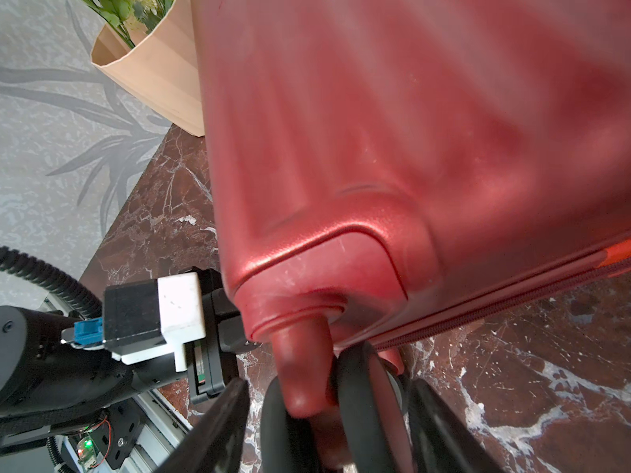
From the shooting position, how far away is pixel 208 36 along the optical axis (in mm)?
167

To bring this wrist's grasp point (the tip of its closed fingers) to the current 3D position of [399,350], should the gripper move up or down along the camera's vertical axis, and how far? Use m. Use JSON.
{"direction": "down", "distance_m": 0.067}

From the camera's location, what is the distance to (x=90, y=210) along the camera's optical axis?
623 mm

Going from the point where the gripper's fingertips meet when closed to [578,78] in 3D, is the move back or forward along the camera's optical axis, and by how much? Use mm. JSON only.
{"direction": "back", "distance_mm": 17}

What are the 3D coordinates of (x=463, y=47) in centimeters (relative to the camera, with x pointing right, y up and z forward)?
(5.4, 6.4, 9.5)

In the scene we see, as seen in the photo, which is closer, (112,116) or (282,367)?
(282,367)

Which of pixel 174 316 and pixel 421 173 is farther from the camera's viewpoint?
pixel 174 316

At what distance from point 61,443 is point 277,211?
0.561 metres

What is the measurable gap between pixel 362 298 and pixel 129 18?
1.849 ft

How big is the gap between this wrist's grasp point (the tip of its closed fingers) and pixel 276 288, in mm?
38

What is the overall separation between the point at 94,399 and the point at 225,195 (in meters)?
0.206

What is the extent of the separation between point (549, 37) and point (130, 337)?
0.212 meters

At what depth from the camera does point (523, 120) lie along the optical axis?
8.2cm

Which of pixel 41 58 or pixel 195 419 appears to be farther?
pixel 41 58

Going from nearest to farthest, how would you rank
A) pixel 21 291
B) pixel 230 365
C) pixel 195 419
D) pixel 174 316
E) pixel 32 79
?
pixel 174 316, pixel 230 365, pixel 195 419, pixel 32 79, pixel 21 291

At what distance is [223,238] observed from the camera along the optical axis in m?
0.113

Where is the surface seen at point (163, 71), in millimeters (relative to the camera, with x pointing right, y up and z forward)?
(-238, 242, 431)

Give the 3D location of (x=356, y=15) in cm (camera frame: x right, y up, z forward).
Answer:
(1.9, 9.5, 12.3)

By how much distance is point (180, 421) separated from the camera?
1.226 feet

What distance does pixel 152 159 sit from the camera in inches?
24.71

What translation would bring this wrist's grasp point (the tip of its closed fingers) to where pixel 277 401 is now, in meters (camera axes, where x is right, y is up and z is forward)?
(-0.018, -0.006, 0.005)

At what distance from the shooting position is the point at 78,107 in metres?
0.563

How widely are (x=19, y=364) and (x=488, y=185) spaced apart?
0.248 m

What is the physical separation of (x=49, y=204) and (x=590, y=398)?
0.878 m

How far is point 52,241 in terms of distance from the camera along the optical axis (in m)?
0.586

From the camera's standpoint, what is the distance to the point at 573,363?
23.1 centimetres

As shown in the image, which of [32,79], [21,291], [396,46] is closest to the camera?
[396,46]
